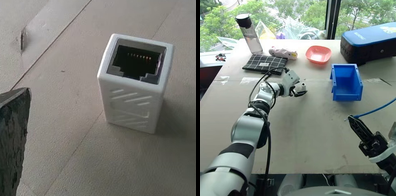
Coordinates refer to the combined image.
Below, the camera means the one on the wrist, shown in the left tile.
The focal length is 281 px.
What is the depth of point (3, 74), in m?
0.139
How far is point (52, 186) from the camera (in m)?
0.107
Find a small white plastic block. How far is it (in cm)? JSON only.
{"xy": [136, 83], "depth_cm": 9.2}
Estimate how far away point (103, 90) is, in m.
0.100
